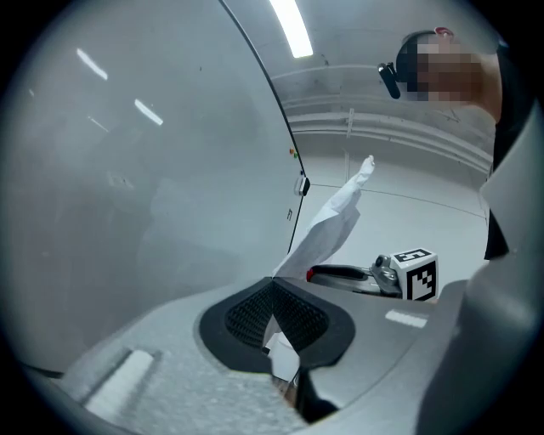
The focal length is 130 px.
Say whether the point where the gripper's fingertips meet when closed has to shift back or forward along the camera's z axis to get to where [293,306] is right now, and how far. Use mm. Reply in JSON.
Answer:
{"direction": "back", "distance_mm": 31}

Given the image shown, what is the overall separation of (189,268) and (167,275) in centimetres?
4.7

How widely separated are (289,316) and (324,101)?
236.8 centimetres

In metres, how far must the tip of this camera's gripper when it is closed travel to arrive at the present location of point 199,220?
0.207

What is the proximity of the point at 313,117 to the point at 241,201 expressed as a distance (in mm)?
1738

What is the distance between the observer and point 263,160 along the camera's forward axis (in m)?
0.399

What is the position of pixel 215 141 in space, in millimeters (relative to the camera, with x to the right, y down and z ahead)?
(-122, -159, 238)

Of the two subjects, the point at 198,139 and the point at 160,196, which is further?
the point at 198,139

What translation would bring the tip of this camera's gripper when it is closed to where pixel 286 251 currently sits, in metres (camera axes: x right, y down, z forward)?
(0.074, 0.152, 0.618)

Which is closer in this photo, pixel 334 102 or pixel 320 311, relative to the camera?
pixel 320 311

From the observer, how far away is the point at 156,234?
0.168 m

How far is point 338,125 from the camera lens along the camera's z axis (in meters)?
1.366

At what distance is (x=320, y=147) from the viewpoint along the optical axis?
6.290 ft

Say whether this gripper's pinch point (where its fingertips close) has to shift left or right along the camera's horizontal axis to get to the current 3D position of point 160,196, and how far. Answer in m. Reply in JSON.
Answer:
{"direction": "left", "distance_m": 0.190}

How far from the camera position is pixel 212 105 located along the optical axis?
205 millimetres

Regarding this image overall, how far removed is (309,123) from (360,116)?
2.231 feet

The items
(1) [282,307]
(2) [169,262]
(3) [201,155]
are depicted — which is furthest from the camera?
(3) [201,155]

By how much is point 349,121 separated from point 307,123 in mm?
583

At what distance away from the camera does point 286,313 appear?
85 mm

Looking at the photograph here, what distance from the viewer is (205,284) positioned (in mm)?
261

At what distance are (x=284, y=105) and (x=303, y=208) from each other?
172.3 centimetres

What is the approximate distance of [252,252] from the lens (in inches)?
16.37

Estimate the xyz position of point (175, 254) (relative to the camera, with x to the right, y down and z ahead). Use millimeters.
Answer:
(-180, 72, 200)

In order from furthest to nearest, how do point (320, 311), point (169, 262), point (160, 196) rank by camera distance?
point (169, 262)
point (160, 196)
point (320, 311)

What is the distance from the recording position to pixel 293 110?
1.716 meters

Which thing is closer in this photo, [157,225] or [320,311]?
[320,311]

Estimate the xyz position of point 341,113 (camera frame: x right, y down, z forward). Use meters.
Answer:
(0.842, -1.263, 1.217)
